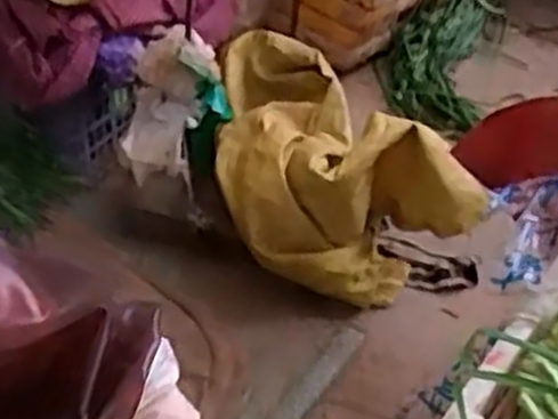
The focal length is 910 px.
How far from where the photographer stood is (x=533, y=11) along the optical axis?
68.21 inches

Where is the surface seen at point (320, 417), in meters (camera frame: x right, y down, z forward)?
(0.048, 0.240, 1.052)

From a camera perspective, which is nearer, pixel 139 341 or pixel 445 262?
pixel 139 341

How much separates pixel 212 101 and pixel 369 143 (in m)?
0.236

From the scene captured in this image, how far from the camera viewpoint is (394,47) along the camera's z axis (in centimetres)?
159.5

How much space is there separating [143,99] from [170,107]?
0.123 ft

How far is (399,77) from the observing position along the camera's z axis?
156.6 cm

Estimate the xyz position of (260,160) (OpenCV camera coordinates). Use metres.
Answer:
(-0.023, -0.062, 1.146)

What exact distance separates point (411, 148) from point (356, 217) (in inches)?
4.14

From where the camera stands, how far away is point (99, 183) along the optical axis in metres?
1.381

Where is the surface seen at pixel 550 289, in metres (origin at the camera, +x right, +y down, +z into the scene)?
(0.199, 0.058, 0.669)

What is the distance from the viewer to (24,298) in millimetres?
425

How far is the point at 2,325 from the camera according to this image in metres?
0.406

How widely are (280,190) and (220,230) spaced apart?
0.459 ft

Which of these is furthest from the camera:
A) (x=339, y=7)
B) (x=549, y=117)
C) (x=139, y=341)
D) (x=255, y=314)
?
(x=339, y=7)

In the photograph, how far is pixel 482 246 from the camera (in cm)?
125.7

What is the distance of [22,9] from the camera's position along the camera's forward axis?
1.130 meters

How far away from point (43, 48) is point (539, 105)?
0.608 metres

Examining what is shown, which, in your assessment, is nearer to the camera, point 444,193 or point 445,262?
point 444,193

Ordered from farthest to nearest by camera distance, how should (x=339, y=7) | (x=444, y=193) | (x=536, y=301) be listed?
(x=339, y=7) → (x=444, y=193) → (x=536, y=301)

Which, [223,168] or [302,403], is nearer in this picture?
[302,403]

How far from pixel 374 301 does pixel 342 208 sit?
6.56 inches

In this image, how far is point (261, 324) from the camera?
1.167m
